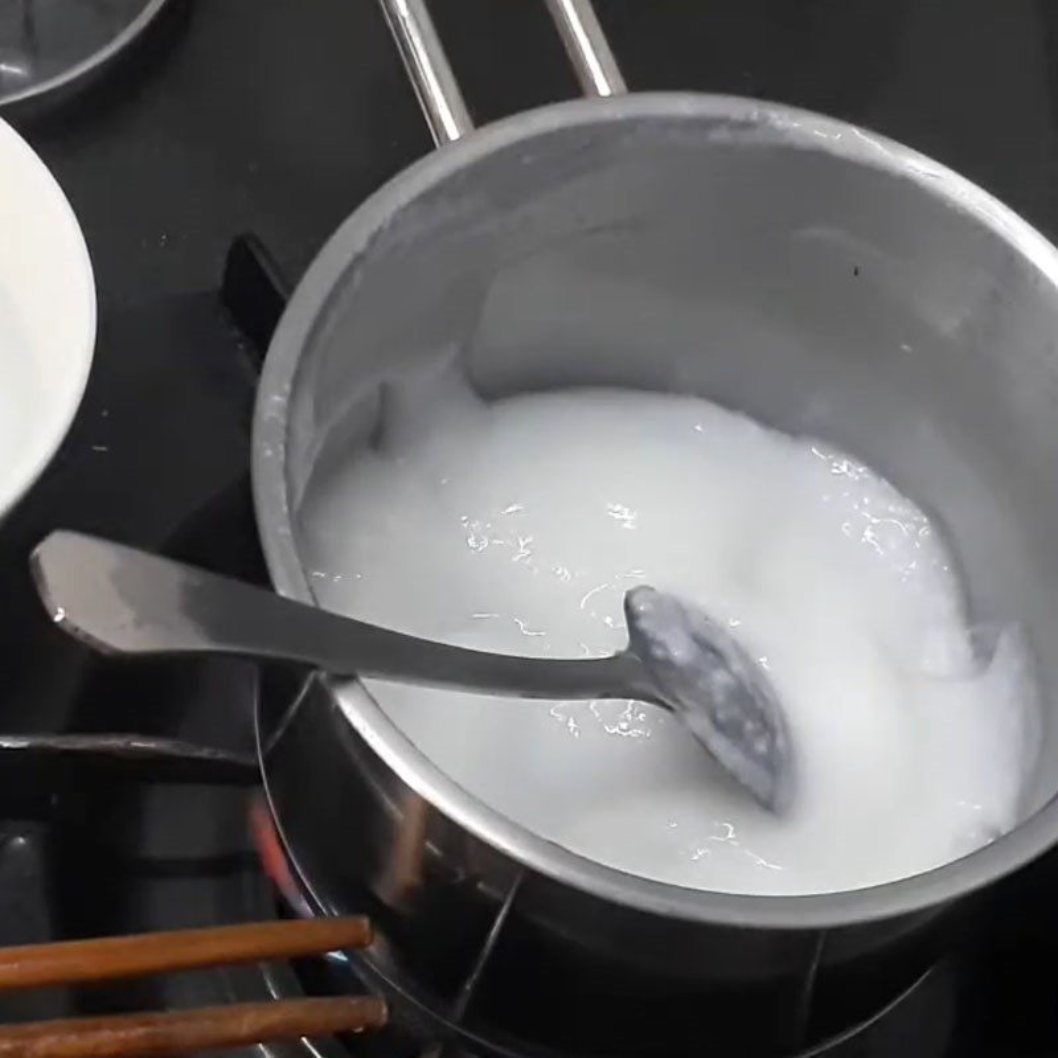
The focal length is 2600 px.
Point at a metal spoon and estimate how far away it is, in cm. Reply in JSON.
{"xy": [359, 648], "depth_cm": 45.1}
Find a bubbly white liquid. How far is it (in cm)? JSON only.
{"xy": [720, 548], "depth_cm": 57.3}
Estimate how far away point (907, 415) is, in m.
0.579
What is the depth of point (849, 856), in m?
0.528
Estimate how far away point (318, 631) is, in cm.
44.5
